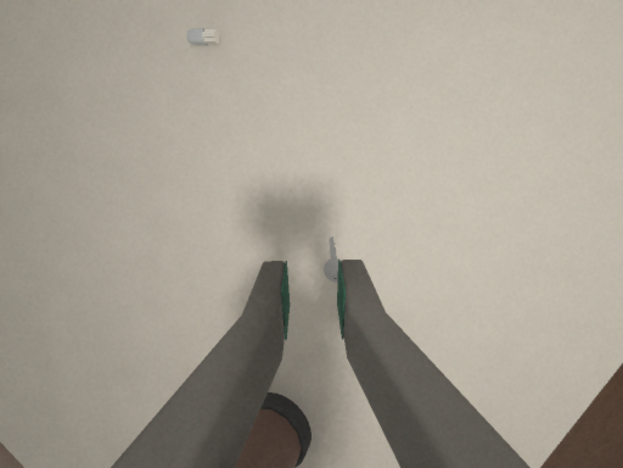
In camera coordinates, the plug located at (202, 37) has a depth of 0.292 m.
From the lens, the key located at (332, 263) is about 0.286 m away.
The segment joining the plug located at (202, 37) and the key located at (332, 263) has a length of 0.281 m.
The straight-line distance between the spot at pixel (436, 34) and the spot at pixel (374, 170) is 0.118 m.
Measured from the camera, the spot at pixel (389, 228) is 0.262 m away.
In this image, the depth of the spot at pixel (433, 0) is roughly 0.222 m.
